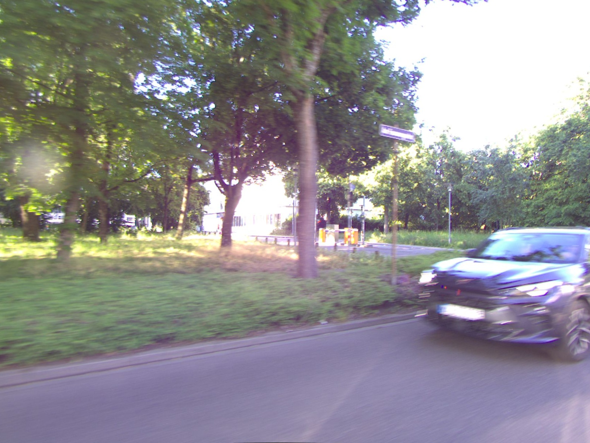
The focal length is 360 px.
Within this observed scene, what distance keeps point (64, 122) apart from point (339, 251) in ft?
32.8

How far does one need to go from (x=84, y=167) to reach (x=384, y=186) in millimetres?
27152

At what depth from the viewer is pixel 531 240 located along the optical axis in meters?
6.55

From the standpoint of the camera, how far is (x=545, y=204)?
2999 cm

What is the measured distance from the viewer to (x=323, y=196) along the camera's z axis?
120 feet

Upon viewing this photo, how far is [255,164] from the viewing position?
13849 mm

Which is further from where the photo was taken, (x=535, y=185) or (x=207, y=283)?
(x=535, y=185)

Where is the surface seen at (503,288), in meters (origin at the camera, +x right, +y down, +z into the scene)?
(2.61, 0.82, 4.68)

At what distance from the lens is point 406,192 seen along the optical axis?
33.3 m

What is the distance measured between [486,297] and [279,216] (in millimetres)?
48038

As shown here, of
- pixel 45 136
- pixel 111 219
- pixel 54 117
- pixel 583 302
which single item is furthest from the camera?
pixel 111 219

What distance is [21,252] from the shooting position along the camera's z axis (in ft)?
36.5

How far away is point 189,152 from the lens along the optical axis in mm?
8934

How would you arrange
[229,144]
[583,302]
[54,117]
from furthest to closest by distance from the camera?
1. [229,144]
2. [54,117]
3. [583,302]

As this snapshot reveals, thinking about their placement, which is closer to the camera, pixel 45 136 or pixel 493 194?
pixel 45 136

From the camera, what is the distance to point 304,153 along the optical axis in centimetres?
698

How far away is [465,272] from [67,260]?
32.3ft

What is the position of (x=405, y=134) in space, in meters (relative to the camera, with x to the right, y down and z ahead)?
(2.15, -1.63, 7.22)

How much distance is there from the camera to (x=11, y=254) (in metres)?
11.9

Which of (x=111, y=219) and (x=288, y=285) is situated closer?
(x=288, y=285)

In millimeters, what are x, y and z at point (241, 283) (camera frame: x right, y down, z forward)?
(-891, 980, 5938)

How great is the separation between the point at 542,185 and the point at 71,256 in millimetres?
33112

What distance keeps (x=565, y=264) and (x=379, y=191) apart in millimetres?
28529
